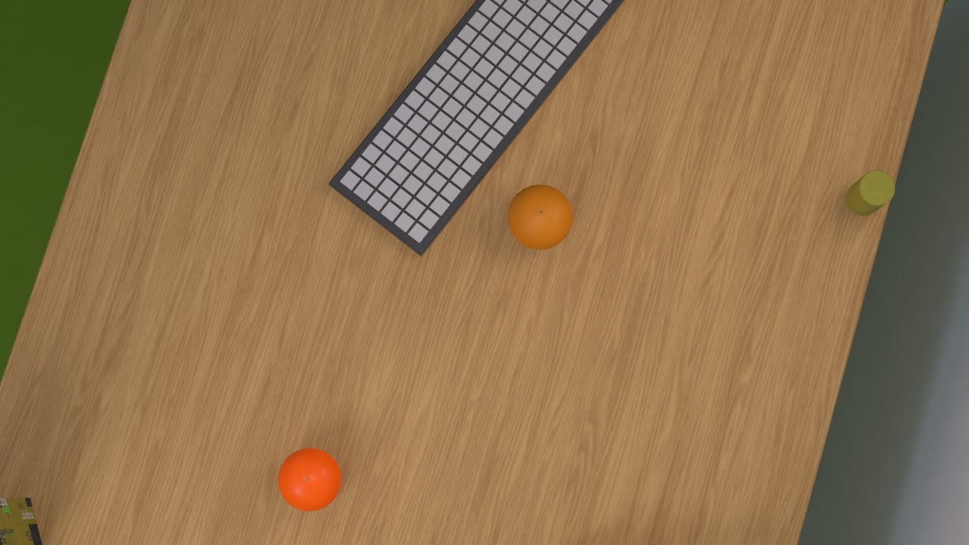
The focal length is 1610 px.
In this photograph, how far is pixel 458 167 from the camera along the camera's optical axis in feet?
5.798

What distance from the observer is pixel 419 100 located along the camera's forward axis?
1.775m

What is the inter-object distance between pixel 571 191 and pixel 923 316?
506mm

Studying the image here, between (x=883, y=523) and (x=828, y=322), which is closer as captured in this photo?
(x=828, y=322)

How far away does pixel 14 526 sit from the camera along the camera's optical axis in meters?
1.642

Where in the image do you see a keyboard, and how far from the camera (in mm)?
(465, 111), 1773 mm

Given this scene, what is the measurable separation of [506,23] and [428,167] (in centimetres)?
18.5

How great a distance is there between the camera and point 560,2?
5.872 ft

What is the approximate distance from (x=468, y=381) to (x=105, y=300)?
0.407m

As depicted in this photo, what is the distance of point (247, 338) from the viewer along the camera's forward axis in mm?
1756

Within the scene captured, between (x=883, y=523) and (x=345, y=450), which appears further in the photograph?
(x=883, y=523)

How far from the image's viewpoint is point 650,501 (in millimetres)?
1732

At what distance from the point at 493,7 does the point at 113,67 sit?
1.410 feet

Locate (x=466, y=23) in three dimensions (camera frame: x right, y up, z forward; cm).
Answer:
(-2.0, 27.7, 179.0)

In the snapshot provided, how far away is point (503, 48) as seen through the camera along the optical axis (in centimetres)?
178.3

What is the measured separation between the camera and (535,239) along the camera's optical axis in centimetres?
171.7

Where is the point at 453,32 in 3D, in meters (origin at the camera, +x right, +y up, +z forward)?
(-0.035, 0.267, 1.788)
